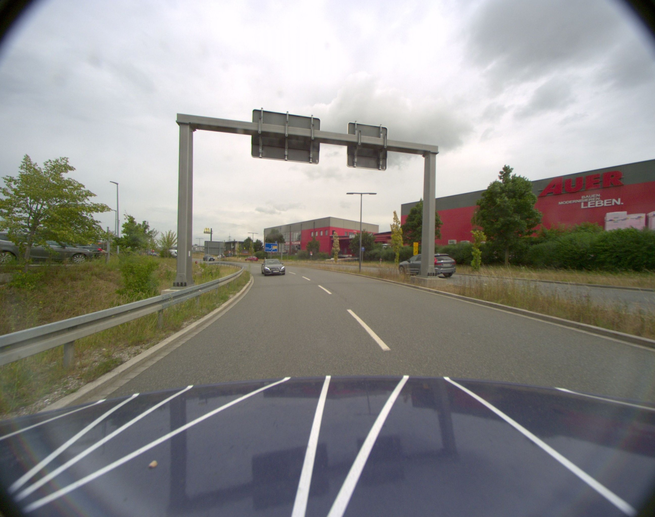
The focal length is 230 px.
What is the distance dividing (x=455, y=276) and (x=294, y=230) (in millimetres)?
66759

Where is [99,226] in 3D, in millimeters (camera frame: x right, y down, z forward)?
(-9911, -1518, 9965)

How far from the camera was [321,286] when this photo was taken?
42.1ft

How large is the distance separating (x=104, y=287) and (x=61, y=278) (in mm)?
1408

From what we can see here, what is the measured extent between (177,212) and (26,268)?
5.84m

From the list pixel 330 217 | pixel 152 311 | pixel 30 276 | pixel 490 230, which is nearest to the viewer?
pixel 152 311

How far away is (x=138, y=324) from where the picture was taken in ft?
14.1

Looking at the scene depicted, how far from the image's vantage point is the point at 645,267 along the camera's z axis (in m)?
14.3

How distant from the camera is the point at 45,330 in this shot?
7734 mm

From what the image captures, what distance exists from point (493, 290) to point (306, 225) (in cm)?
6662

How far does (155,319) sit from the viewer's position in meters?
4.86

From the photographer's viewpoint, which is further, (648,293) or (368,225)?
(368,225)

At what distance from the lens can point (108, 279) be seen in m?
11.7

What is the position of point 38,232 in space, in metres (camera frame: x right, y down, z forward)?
(-10.67, -1.04, 8.45)

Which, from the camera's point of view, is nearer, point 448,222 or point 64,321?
point 64,321

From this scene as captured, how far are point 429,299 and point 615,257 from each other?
16902 mm

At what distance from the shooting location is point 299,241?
75502mm

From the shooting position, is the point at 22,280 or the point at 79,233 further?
the point at 79,233

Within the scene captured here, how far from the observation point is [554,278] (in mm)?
12032

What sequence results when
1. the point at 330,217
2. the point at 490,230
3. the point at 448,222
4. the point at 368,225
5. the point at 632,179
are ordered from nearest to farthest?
the point at 490,230
the point at 632,179
the point at 448,222
the point at 330,217
the point at 368,225

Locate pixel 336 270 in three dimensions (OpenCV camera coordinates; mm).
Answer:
(796, 961, 23174)

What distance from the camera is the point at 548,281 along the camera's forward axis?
11.8 m

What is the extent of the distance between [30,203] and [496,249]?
111 ft
